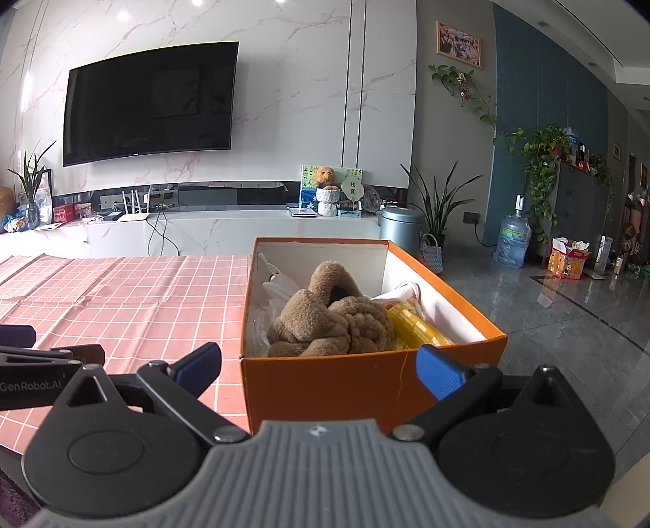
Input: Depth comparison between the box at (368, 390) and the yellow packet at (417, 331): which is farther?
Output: The yellow packet
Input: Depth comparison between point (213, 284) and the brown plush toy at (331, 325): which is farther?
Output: Point (213, 284)
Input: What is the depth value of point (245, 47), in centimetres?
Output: 147.3 centimetres
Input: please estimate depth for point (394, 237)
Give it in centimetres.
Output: 163.3 centimetres
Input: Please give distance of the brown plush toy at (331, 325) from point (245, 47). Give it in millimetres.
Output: 1979 millimetres
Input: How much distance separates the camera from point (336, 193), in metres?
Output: 1.783 metres
